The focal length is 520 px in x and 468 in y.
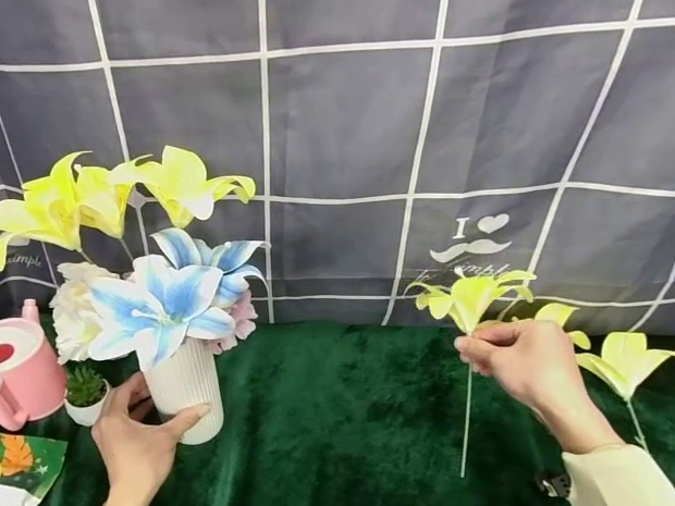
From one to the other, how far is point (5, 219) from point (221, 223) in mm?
269

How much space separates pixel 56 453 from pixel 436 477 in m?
0.43

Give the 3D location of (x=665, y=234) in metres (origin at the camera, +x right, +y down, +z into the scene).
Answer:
(0.337, -0.017, 0.640)

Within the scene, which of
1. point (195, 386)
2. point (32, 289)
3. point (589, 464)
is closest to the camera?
point (589, 464)

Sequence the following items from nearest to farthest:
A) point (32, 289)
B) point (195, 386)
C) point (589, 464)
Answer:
point (589, 464), point (195, 386), point (32, 289)

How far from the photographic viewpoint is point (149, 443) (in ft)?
1.50

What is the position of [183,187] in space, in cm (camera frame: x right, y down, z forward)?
(-13.7, -6.6, 45.7)

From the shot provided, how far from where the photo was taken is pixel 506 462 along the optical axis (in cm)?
58.7

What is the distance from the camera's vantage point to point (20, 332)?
55.1 centimetres

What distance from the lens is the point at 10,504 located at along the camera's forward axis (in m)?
0.46

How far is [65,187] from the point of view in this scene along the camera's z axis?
0.39m

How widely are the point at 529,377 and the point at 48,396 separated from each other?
53.0 centimetres

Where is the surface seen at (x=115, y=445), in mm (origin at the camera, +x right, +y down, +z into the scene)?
(-209, 204, 449)

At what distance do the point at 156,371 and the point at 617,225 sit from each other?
1.679 ft

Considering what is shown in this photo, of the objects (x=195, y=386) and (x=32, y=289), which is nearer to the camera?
(x=195, y=386)

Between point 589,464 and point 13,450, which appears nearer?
point 589,464

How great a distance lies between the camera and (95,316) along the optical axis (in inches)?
15.39

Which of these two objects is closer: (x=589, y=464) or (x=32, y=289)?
(x=589, y=464)

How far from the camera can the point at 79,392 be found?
0.55 m

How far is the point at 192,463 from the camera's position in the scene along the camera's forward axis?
54.6 centimetres

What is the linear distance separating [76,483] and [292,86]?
0.53m

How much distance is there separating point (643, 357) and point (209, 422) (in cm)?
49.2

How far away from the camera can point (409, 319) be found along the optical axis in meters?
0.75
